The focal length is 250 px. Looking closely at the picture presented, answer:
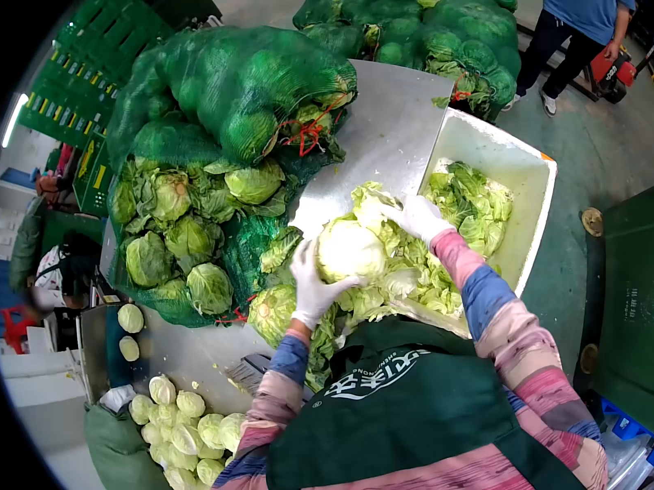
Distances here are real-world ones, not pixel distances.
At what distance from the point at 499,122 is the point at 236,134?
1.65m

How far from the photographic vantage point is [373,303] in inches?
22.17

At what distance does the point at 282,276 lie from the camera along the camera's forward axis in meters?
0.62

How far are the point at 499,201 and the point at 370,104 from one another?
63.6 centimetres

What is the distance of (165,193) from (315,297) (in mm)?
459

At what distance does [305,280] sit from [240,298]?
0.893 feet

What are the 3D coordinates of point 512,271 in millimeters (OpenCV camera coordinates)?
(571, 82, 619)

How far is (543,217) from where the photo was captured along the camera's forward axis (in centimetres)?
54.1

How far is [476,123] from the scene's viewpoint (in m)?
0.64

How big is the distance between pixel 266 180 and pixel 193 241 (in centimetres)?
25.7

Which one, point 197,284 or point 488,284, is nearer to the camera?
point 488,284

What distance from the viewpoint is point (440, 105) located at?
573 millimetres

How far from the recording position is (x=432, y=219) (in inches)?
15.95

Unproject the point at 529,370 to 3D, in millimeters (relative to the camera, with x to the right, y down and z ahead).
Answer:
(220, 143, 185)

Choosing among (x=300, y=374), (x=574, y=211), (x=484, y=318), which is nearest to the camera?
(x=484, y=318)

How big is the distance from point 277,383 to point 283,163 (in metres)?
0.52

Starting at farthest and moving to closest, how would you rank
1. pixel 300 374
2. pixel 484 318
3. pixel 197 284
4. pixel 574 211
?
pixel 574 211
pixel 197 284
pixel 300 374
pixel 484 318

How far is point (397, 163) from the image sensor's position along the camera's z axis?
1.945ft

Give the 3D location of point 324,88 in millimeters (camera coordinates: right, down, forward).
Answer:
(-17, -348, 483)

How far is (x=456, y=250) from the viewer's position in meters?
0.35

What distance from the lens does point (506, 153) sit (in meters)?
0.66

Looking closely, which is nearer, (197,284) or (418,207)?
(418,207)

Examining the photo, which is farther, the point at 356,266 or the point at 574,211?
the point at 574,211
